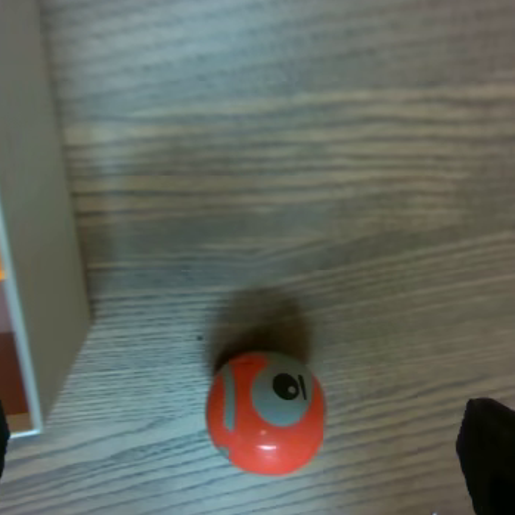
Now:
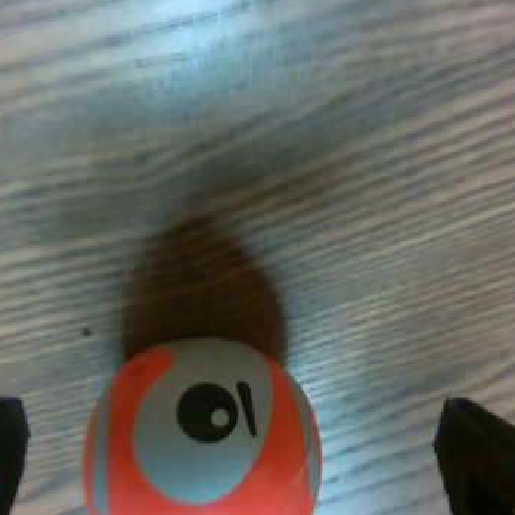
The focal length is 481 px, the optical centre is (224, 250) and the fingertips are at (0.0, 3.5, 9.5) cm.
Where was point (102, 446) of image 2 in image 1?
[231, 396]
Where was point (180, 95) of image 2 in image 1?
[283, 223]
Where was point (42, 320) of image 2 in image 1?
[176, 328]
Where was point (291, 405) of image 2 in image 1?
[318, 389]
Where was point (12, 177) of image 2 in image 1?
[181, 249]
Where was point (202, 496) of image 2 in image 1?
[282, 423]
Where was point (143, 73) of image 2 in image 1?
[266, 209]
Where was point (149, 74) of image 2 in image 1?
[269, 210]
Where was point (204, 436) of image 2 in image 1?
[285, 396]
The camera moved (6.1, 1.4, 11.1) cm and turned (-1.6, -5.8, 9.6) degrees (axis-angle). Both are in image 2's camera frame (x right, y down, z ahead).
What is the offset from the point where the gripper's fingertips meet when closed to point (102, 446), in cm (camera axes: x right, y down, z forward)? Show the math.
Match in image 1: (231, 396)
Lens distortion: small
Without the rotation = (231, 396) rotated by (1.6, 5.8, -9.6) degrees = (303, 375)
Shift in x = 303 - 102 = 201 px
Pixels from centre = 303 - 224 = 79 px
Depth = (focal length * move right - pixels from centre * move ahead) / shift = (481 * 6.1 - 79 * 11.1) / 201 = (2934.1 - 876.9) / 201 = 2057.2 / 201 = 10.2 cm
Right of the camera = (x - centre x) * depth / focal length = (102 - 224) * 10.2 / 481 = -2.6 cm
Down from the camera = (y - centre y) * depth / focal length = (446 - 250) * 10.2 / 481 = 4.2 cm
From the fingertips = (right, down, depth) - fingertips = (-2.6, 4.2, 10.2) - (0.0, 3.5, 9.5) = (-2.6, 0.7, 0.7) cm
Between the fingers? maybe
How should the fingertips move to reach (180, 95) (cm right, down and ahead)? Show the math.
Match in image 1: (283, 223)
Lens distortion: small
Without the rotation = (283, 223) rotated by (1.6, 5.8, -9.6) degrees = (327, 195)
Shift in x = 327 - 180 = 147 px
Pixels from centre = 327 - 224 = 103 px
Depth = (focal length * move right - pixels from centre * move ahead) / shift = (481 * 6.1 - 103 * 11.1) / 147 = (2934.1 - 1143.3) / 147 = 1790.8 / 147 = 12.2 cm
Right of the camera = (x - centre x) * depth / focal length = (180 - 224) * 12.2 / 481 = -1.1 cm
Down from the camera = (y - centre y) * depth / focal length = (95 - 250) * 12.2 / 481 = -3.9 cm
From the fingertips = (right, down, depth) - fingertips = (-1.1, -3.9, 12.2) - (0.0, 3.5, 9.5) = (-1.1, -7.4, 2.7) cm
Between the fingers? no
